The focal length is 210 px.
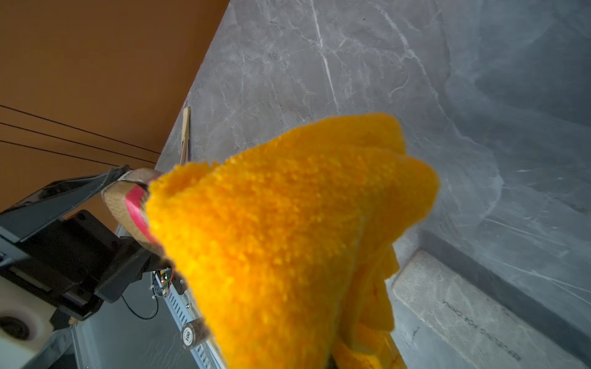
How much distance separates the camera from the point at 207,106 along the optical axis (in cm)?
58.5

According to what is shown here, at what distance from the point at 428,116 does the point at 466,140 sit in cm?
5.7

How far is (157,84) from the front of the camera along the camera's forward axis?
62.4 centimetres

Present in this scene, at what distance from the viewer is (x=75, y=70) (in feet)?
1.63

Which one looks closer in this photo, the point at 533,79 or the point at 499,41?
the point at 533,79

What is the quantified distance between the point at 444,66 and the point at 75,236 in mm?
490

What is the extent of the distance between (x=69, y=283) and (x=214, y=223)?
229mm

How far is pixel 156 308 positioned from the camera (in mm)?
532

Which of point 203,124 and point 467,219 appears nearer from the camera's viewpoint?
point 467,219

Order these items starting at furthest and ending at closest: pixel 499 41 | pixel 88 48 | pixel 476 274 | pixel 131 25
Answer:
pixel 131 25
pixel 88 48
pixel 499 41
pixel 476 274

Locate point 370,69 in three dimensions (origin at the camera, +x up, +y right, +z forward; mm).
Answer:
(180, 141, 360)

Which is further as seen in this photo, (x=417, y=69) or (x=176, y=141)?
(x=176, y=141)

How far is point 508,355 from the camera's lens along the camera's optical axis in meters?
0.20

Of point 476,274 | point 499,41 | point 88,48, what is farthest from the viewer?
point 88,48

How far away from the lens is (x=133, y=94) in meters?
0.59

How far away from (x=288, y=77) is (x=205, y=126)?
0.27m

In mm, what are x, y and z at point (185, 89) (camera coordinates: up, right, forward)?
(281, -342, 684)

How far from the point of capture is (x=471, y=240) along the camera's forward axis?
0.829ft

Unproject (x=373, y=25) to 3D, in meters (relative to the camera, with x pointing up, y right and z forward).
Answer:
(0.261, 0.151, 0.373)

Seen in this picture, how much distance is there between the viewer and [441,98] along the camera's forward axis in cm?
29.7

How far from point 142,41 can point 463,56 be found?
0.72 metres

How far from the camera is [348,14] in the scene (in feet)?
1.32

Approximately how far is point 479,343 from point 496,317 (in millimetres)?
30
